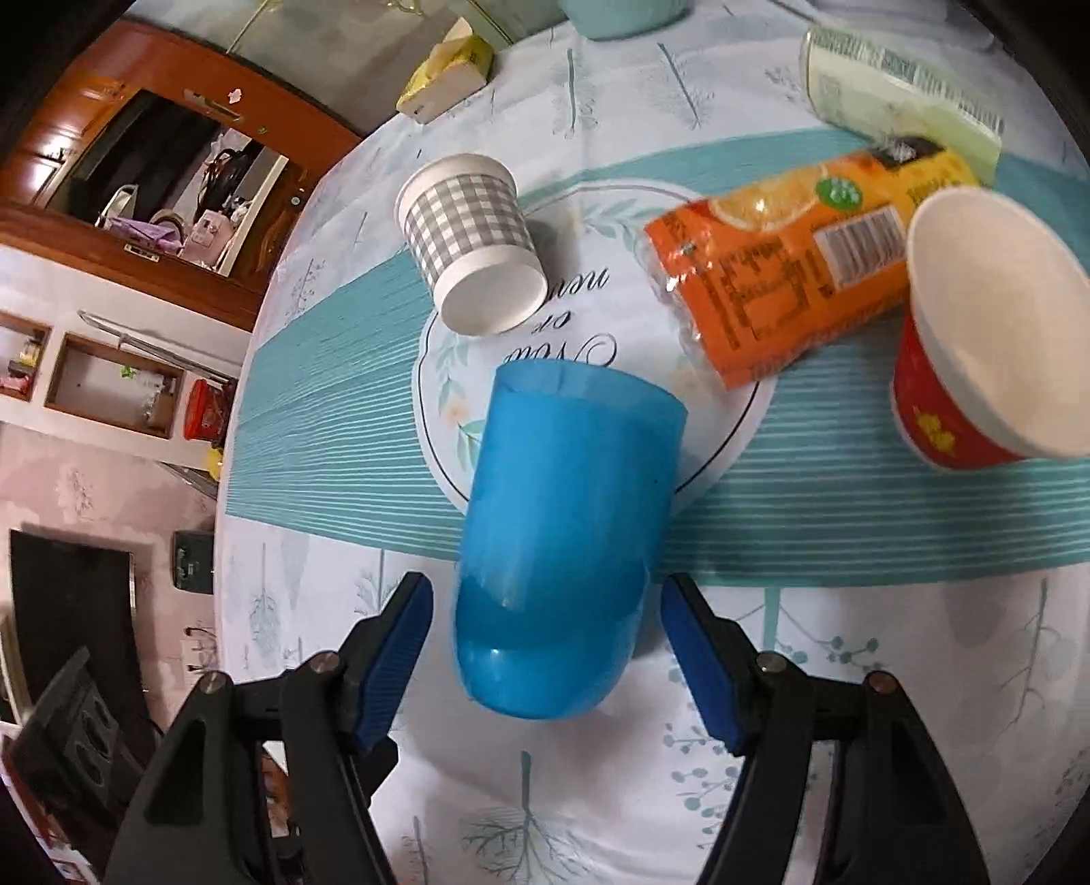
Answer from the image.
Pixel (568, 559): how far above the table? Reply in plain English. Relative to the table, the height of pixel (568, 559) is 6.0 cm.
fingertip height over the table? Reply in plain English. The tool tip's height over the table is 3.8 cm.
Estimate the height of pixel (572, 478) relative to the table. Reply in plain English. Pixel (572, 478) is 6.3 cm above the table.
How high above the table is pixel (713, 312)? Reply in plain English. Relative to the table, the height of pixel (713, 312) is 5.3 cm.
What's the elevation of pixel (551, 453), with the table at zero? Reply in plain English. Measured up from the table, pixel (551, 453) is at 6.6 cm.
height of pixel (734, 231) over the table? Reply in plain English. Relative to the table, the height of pixel (734, 231) is 6.1 cm.
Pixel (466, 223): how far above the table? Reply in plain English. Measured up from the table, pixel (466, 223) is at 5.4 cm.
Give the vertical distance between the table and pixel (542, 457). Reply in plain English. Relative to the table, the height of pixel (542, 457) is 6.6 cm.
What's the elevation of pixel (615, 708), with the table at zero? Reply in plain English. Relative to the table, the height of pixel (615, 708) is 0.0 cm.
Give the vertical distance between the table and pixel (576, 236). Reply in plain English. Relative to the table, the height of pixel (576, 236) is 0.0 cm.
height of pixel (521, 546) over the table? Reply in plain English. Measured up from the table, pixel (521, 546) is at 6.5 cm.
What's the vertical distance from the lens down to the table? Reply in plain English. The camera is 15.4 cm above the table.
